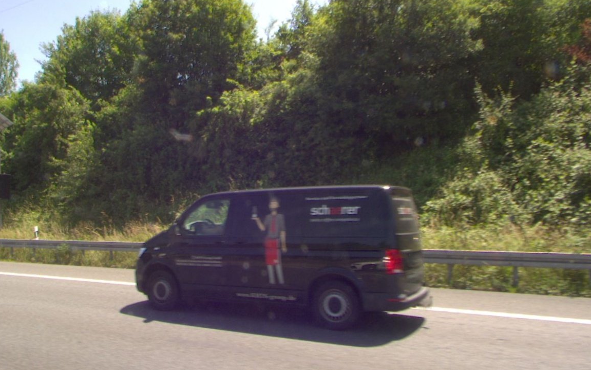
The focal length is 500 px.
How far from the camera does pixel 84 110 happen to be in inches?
1069

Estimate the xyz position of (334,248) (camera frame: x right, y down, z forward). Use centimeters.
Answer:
(51, 83, 687)

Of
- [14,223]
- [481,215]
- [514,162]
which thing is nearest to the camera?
[481,215]

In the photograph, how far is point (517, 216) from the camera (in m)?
14.9

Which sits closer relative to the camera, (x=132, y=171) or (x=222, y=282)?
(x=222, y=282)

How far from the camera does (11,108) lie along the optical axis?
3022 cm

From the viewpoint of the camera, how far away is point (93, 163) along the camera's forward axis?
24804 millimetres

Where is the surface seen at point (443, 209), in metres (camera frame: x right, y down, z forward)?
(4.40, 0.74, 15.86)

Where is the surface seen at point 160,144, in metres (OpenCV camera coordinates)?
(-6.05, -1.75, 22.14)

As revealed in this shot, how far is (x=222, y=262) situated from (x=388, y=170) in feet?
41.6

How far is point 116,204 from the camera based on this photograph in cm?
2168

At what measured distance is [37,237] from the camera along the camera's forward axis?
58.8 ft

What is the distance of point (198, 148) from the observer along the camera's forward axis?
71.8ft

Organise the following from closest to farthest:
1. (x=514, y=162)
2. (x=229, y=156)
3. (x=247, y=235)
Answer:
(x=247, y=235) → (x=514, y=162) → (x=229, y=156)

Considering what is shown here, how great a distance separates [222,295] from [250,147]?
14.2m

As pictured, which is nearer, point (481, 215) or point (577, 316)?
point (577, 316)

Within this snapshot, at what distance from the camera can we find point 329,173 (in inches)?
776

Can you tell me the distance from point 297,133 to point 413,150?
15.2 feet

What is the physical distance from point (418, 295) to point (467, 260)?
5.83 m

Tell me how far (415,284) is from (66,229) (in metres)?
18.9

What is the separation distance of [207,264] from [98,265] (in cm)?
984

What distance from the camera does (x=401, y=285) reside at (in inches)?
258

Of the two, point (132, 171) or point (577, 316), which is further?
point (132, 171)
